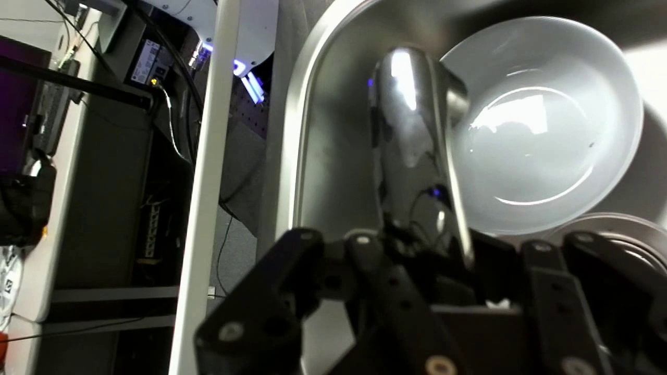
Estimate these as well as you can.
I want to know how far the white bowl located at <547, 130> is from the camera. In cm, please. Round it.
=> Somewhere near 34 centimeters.
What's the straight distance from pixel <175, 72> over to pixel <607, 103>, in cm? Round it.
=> roughly 89 centimeters
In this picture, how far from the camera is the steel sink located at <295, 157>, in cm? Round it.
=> 34 centimeters, roughly.
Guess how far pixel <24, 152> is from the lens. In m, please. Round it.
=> 1.85 meters.
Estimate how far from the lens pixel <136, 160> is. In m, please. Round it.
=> Its depth is about 2.31 meters.
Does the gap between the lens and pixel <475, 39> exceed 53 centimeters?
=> no
